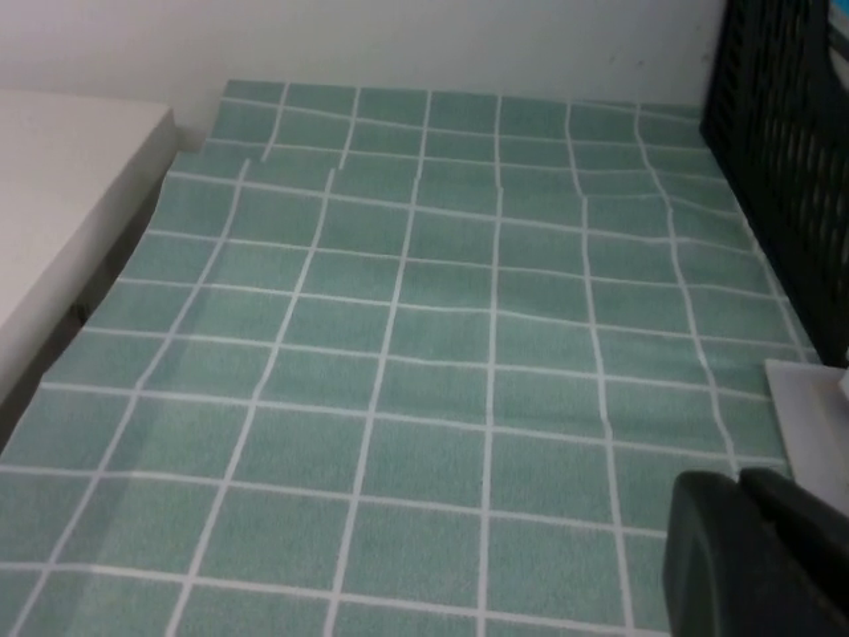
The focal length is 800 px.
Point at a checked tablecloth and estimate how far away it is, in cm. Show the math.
Location: (398, 345)
Edge pixels: (60, 358), (762, 359)
Apparent size = sqrt((762 - 60)**2 + (359 - 358)**2) = 702 px
Physical size ~ 33.5 cm
Depth = focal length * physical size / apparent size = 800 * 33.5 / 702 = 38.2 cm
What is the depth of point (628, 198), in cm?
51.3
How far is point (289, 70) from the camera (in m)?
0.580
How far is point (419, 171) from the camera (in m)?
0.520
